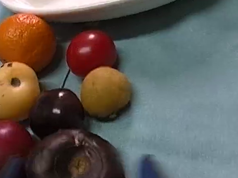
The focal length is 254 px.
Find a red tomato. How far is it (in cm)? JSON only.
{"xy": [91, 53], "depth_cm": 14.9}
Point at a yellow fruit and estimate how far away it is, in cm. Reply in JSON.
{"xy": [11, 90], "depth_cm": 14.4}
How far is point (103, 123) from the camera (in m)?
0.14
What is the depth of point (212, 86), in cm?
13.1
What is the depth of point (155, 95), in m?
0.14
